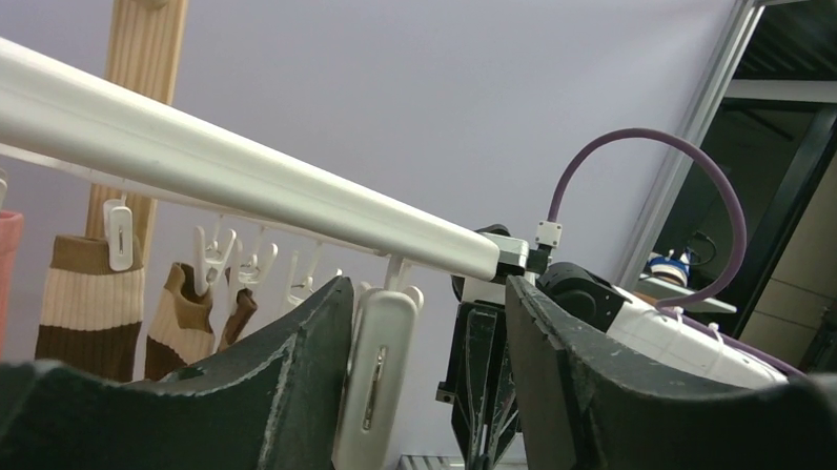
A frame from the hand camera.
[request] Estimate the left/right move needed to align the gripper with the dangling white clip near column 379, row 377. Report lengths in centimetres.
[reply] 1.3 to the left
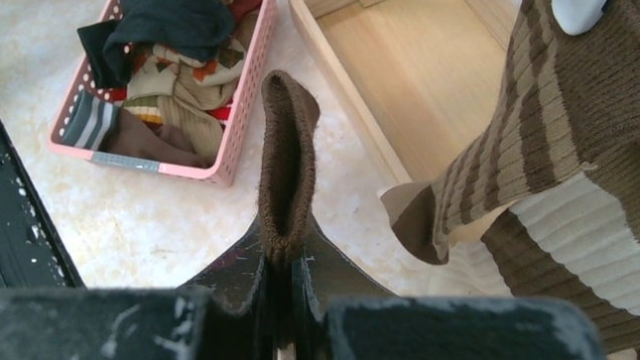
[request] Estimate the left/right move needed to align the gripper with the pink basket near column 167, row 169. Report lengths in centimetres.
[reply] 13.4 to the left
